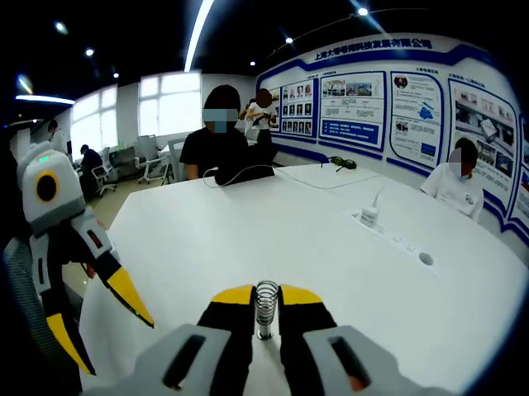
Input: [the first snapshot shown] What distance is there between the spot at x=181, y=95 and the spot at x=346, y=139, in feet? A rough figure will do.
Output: 13
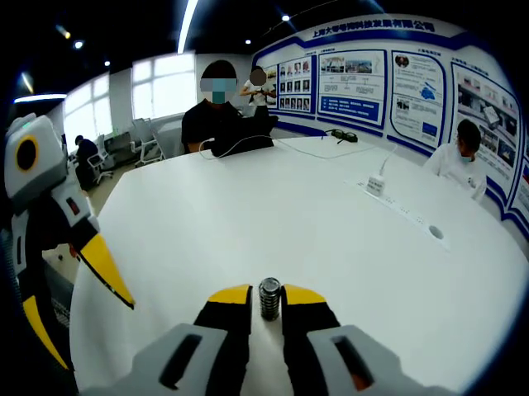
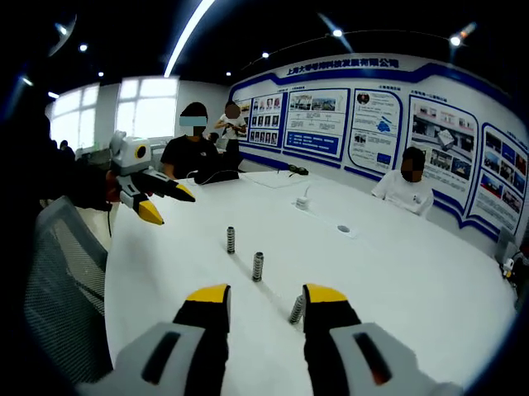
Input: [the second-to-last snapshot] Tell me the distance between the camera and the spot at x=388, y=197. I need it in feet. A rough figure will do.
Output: 1
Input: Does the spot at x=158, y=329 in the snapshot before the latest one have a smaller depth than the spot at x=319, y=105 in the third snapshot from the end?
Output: Yes.
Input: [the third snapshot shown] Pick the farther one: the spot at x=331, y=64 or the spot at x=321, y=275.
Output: spot at x=331, y=64
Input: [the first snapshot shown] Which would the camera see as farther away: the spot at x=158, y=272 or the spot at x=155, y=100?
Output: spot at x=155, y=100
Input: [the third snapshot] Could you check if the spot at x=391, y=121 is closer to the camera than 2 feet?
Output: No.
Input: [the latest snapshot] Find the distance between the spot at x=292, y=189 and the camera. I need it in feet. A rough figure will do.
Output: 3
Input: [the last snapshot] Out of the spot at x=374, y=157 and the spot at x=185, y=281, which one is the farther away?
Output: spot at x=374, y=157
